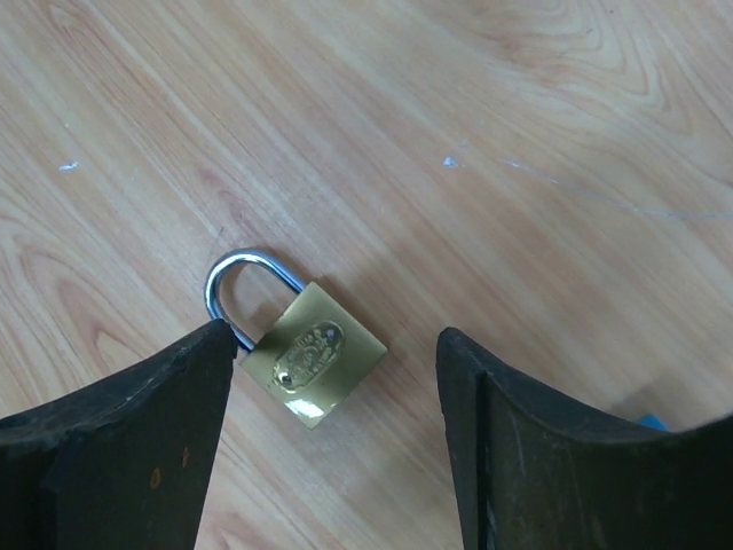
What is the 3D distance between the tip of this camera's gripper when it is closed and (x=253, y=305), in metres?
0.030

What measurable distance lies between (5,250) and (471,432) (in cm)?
17.0

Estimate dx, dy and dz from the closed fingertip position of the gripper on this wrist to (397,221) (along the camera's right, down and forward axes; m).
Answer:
(0.020, -0.033, 0.001)

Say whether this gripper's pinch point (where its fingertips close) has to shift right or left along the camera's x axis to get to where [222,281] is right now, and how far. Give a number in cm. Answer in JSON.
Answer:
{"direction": "left", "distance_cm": 3.7}

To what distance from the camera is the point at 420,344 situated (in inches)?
6.08

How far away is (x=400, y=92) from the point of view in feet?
0.473

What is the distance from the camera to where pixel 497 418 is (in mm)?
84

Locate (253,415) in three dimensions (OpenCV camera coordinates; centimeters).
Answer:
(-3.8, 4.8, 16.6)

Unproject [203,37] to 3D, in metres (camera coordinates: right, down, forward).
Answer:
(-0.051, -0.074, 0.149)

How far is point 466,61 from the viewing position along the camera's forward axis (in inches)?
5.54

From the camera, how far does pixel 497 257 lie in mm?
147

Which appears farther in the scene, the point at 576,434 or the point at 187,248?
the point at 187,248

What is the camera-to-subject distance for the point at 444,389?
13.1 cm

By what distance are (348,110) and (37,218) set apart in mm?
115

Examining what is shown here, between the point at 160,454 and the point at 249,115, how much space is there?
0.102m

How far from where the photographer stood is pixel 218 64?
150 millimetres

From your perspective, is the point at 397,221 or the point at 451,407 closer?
the point at 451,407

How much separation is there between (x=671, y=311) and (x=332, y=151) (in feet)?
0.359

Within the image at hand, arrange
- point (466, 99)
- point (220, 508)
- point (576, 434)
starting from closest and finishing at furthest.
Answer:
1. point (576, 434)
2. point (466, 99)
3. point (220, 508)

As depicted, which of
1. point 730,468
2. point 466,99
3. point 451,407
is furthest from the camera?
point 466,99

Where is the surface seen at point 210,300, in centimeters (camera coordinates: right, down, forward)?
(-5.1, 0.8, 15.9)

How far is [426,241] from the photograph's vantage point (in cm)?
15.0

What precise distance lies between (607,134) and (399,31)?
0.217ft

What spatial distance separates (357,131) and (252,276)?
57mm

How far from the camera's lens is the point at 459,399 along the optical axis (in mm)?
113

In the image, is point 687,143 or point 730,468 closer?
point 730,468

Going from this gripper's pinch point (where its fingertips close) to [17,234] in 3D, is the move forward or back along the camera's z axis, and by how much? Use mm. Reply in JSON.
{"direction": "forward", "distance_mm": 19}
